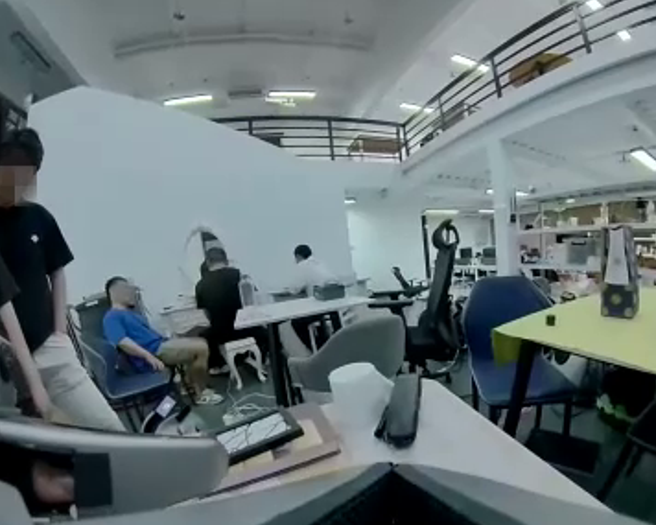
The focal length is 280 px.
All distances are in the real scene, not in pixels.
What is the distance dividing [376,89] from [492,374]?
5210mm

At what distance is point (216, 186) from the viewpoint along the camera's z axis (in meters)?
2.927

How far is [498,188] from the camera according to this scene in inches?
121.50

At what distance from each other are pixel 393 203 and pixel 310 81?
8.956 feet

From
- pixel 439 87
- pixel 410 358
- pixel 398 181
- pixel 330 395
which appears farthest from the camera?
pixel 398 181

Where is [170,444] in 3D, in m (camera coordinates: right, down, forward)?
(-0.068, 0.069, 0.095)

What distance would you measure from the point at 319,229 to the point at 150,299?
187.2 cm

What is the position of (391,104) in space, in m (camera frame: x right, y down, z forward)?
(1.017, -2.921, 4.851)

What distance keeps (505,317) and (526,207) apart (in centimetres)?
275.2

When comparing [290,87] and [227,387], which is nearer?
[227,387]

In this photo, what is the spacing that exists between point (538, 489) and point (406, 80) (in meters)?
5.555

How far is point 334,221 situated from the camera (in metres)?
3.318

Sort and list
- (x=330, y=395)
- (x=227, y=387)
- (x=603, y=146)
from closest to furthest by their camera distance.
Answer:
1. (x=330, y=395)
2. (x=227, y=387)
3. (x=603, y=146)

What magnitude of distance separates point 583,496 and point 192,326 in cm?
286.6

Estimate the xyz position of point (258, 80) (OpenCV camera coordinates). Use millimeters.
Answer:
(-1266, -3102, 4638)

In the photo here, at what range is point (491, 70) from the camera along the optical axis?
3156 millimetres

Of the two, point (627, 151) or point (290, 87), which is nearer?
point (627, 151)

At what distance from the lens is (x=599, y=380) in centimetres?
103.7

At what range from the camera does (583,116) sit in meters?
2.099

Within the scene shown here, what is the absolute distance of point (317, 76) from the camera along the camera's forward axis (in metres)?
4.597

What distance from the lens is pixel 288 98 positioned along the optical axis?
4948mm

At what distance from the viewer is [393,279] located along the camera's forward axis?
18.139 ft

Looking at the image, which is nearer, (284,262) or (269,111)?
(284,262)
